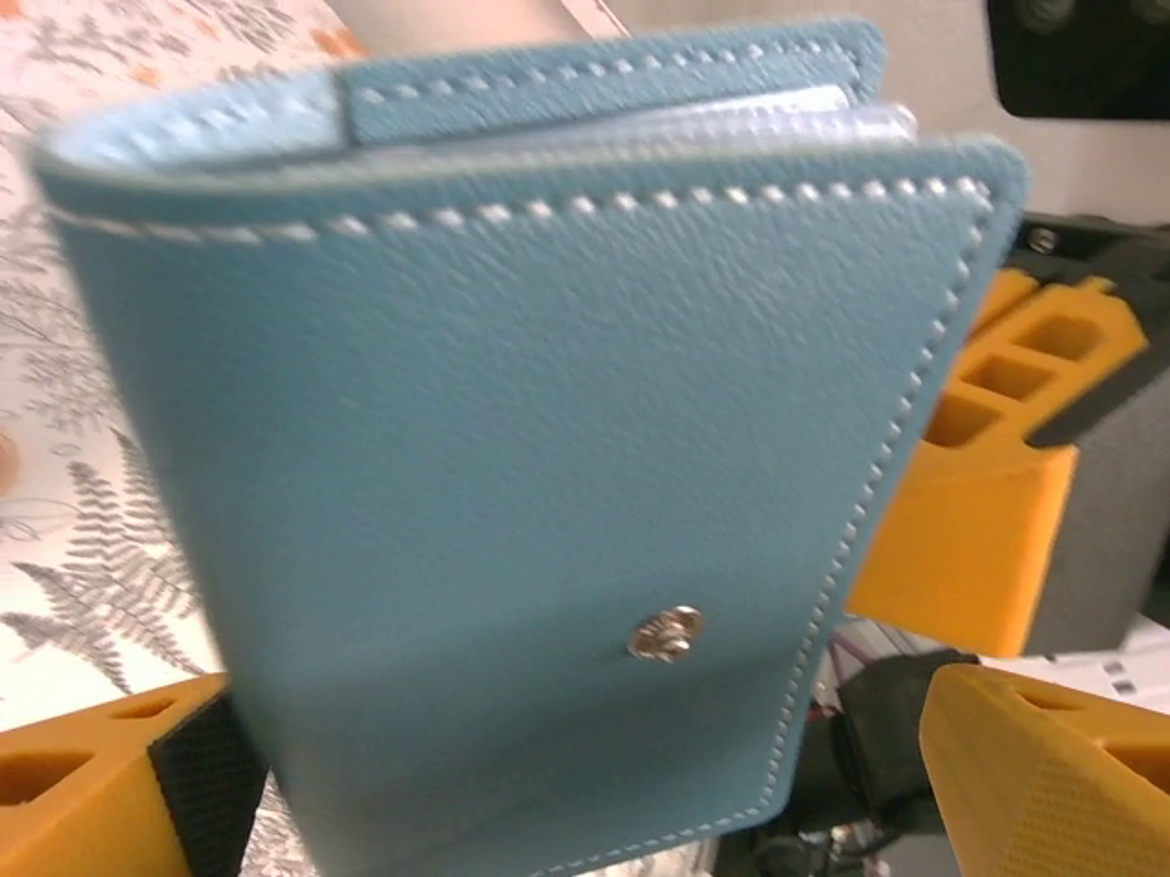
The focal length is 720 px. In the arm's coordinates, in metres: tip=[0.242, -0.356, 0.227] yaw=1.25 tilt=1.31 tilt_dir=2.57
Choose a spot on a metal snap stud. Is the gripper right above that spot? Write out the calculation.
Metal snap stud: at (664, 638)
Where the gripper would land: (592, 706)
Gap right in the picture ≈ -0.010 m, ignoring height (the point only appears right of the landing spot because of the viewpoint)
Gap up in the picture ≈ -0.002 m
Picture right, in the arm's axes = (cos(yaw), sin(yaw)) = (cos(1.25), sin(1.25)) = (0.315, 0.949)
Picture up, in the arm's axes = (-sin(yaw), cos(yaw)) = (-0.949, 0.315)
Move = gap right · picture right + gap up · picture up = -0.010 · (0.315, 0.949) + (-0.002) · (-0.949, 0.315) = (-0.001, -0.010) m
Goal = tip + move = (0.242, -0.356) + (-0.001, -0.010) = (0.241, -0.366) m
Distance to move = √((-0.001)² + (-0.010)²) = 0.010 m
Lined up (within 0.02 m)? 0.010 < 0.02, so yes
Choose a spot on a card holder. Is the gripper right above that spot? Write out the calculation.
Card holder: at (531, 437)
Where the gripper would land: (592, 706)
Gap right in the picture ≈ -0.039 m
Gap up in the picture ≈ -0.001 m
Picture right, in the arm's axes = (cos(yaw), sin(yaw)) = (cos(1.25), sin(1.25)) = (0.315, 0.949)
Picture up, in the arm's axes = (-sin(yaw), cos(yaw)) = (-0.949, 0.315)
Move = gap right · picture right + gap up · picture up = -0.039 · (0.315, 0.949) + (-0.001) · (-0.949, 0.315) = (-0.011, -0.037) m
Goal = tip + move = (0.242, -0.356) + (-0.011, -0.037) = (0.231, -0.393) m
Distance to move = √((-0.011)² + (-0.037)²) = 0.039 m
Lined up (within 0.02 m)? 0.039 ≥ 0.02, so no
